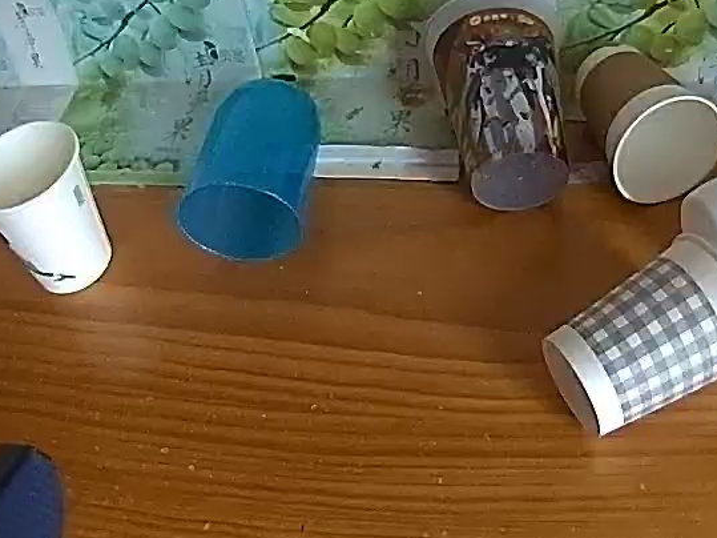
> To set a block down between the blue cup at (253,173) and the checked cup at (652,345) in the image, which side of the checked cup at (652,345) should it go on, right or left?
left
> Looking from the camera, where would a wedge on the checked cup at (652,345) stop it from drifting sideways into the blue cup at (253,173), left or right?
left
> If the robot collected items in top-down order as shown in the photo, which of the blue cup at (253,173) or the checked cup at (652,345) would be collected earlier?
the blue cup
